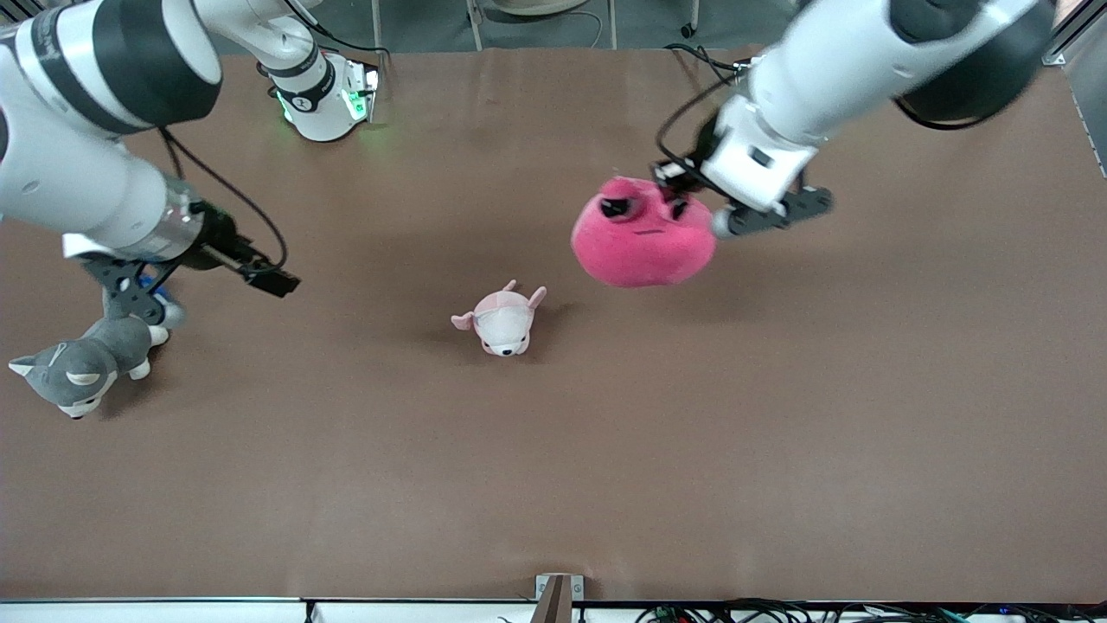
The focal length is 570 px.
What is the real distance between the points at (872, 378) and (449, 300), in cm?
83.3
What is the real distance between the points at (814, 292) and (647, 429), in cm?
44.5
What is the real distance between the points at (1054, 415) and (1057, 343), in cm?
14.5
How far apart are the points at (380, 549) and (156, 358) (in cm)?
58.7
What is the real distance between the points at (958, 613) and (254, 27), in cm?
156.8
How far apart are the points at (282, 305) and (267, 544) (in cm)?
45.3
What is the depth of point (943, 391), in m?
1.065
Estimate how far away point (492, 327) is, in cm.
96.3
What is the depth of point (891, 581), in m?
0.957
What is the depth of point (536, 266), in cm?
117.8
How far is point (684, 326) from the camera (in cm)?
111.8
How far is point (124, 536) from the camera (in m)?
1.004
